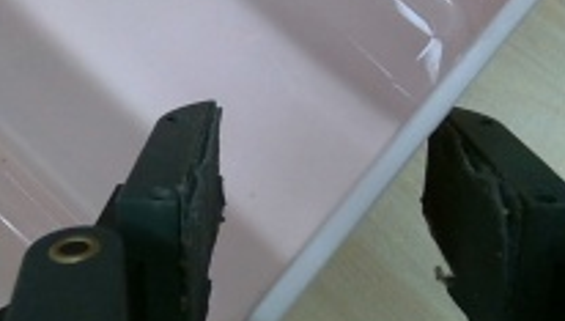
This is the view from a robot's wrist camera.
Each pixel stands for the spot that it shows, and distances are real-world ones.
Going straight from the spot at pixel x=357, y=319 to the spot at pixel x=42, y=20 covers fifteen centimetres.
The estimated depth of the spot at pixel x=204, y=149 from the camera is nine centimetres.
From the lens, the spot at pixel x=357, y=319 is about nineteen centimetres away.
